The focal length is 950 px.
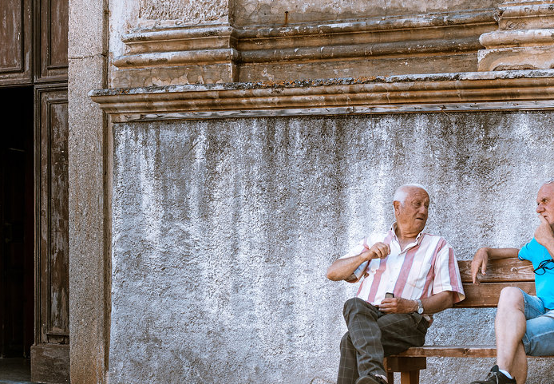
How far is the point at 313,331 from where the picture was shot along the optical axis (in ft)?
18.7

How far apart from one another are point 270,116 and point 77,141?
1.53m

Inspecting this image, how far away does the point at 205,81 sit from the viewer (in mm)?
6142

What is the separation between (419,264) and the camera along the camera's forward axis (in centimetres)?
475

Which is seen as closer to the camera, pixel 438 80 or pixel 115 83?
pixel 438 80

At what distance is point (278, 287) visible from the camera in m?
5.81

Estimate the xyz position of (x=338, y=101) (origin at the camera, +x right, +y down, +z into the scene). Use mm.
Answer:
(365, -538, 5711)

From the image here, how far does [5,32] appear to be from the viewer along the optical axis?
7232 millimetres

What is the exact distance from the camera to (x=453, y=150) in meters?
5.46

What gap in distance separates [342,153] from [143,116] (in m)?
1.39

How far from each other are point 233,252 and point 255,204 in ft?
1.09

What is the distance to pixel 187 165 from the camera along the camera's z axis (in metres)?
6.09

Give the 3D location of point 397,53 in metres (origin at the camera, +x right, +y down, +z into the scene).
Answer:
(0.73, -0.84, 5.82)

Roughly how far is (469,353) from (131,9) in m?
3.40

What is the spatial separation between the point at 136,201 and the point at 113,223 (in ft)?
0.75

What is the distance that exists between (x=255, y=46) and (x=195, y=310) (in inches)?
68.4

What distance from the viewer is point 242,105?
19.5 ft

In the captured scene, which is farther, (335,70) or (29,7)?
(29,7)

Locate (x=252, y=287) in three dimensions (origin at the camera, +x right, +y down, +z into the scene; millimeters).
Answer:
(-150, 591, 5880)

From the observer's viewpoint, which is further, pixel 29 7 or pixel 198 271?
pixel 29 7

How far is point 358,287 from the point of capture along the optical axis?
15.9 feet
